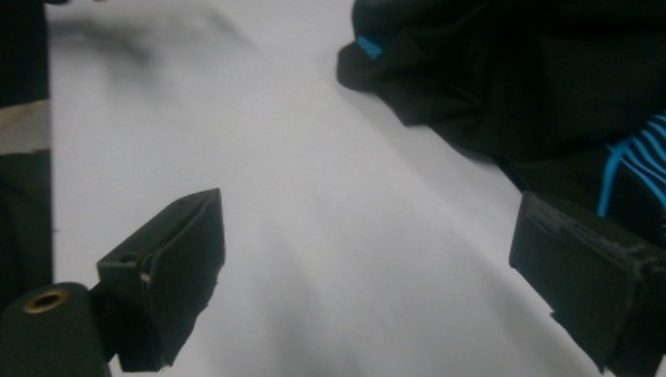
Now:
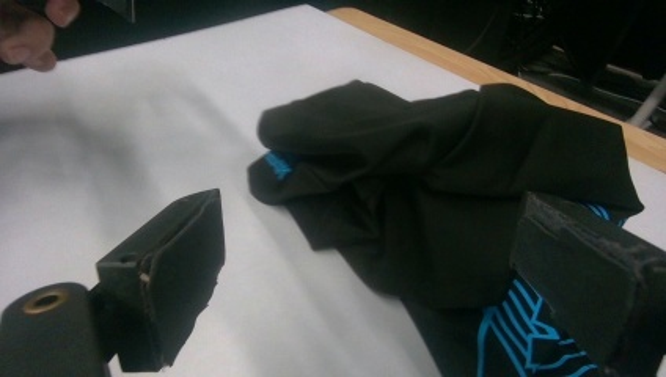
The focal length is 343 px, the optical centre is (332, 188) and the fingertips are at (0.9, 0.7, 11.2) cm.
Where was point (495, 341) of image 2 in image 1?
[630, 175]
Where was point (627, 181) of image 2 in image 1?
out of view
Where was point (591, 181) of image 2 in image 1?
out of view
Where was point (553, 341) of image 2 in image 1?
out of view
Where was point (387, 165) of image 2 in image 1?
[500, 6]
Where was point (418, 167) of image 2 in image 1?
[538, 2]
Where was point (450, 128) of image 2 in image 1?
out of view
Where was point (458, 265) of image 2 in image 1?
[584, 96]
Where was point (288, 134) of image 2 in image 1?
[388, 3]
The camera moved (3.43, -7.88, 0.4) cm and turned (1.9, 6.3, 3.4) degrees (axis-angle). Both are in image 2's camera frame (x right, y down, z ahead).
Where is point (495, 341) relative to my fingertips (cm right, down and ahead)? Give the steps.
In image 1: (630, 175)
Lens distortion: small
With the camera's turn undone = (630, 175) rotated by (-1.9, -6.3, -3.4) degrees = (568, 172)
Parallax in y = 172 - 341 = -169 px
Pixels from centre = 172 - 188 = -16 px
Depth = (focal length · move down - pixels from centre · move ahead) / parallax = (343 · (-7.88) - (-16) · 0.4) / (-169) = (-2702.84 - (-6.4)) / (-169) = -2696.44 / (-169) = 16.0 cm
Right of the camera = (x - centre x) · depth / focal length = (495 - 332) · 16.0 / 343 = 7.6 cm
Down from the camera = (y - centre y) · depth / focal length = (341 - 188) · 16.0 / 343 = 7.1 cm
From the fingertips = (right, down, depth) - fingertips = (7.6, 7.1, 16.0) - (0.9, 0.7, 11.2) = (6.7, 6.4, 4.8) cm
Would closing now pinch that exact spot? no
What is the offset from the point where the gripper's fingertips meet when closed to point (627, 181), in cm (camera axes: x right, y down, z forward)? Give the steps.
In image 1: out of view, so can't triangulate
Estimated depth ≈ 16.4 cm
Right of the camera ≈ 14.3 cm
Down from the camera ≈ -0.3 cm
From the fingertips = (right, down, depth) - fingertips = (14.3, -0.3, 16.4) - (0.9, 0.7, 11.2) = (13.4, -1.0, 5.2) cm
Would closing now pinch that exact spot? no
